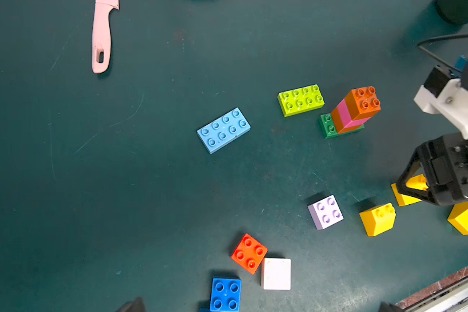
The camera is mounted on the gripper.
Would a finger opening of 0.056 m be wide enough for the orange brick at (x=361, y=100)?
Yes.
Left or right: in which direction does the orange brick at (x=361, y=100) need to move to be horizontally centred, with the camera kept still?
left
